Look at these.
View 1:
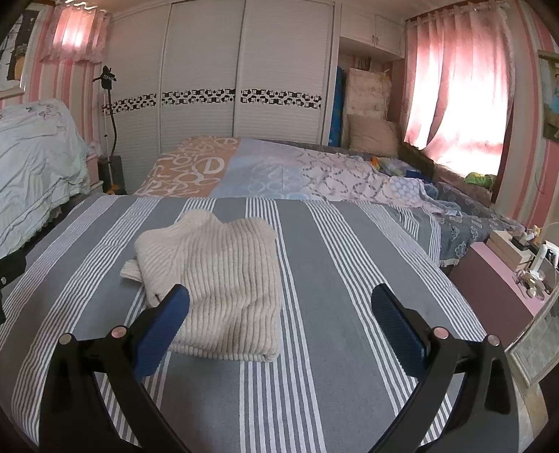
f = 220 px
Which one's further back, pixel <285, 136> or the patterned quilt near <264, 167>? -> Pixel <285, 136> is deeper.
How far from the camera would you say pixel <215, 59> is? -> Approximately 6.2ft.
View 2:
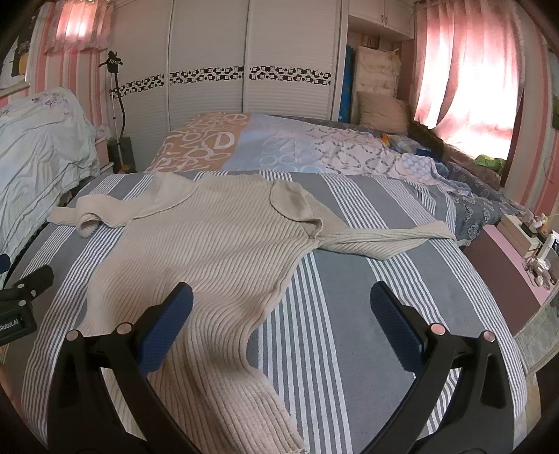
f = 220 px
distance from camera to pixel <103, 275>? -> 0.8ft or so.
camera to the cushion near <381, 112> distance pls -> I'd estimate 6.6ft.
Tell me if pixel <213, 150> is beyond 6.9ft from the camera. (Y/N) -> N
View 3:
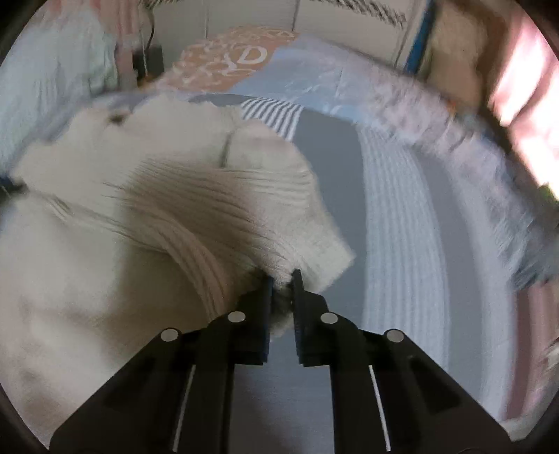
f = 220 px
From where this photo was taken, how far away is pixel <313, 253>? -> I'd estimate 0.5ft.
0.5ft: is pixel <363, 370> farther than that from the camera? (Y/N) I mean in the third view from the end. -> Y
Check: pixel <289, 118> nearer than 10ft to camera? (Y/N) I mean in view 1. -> Y
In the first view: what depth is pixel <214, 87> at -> Approximately 6.7ft.
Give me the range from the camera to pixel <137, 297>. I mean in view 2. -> 0.7ft, roughly.
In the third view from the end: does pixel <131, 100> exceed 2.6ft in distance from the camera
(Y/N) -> Y
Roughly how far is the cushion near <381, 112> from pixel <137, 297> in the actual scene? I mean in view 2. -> 8.5ft or so.
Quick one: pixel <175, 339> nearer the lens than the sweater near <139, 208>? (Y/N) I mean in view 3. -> Y
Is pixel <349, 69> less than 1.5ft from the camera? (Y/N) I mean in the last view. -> N
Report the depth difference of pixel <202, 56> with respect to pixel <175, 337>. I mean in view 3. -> Around 2.6ft deeper.
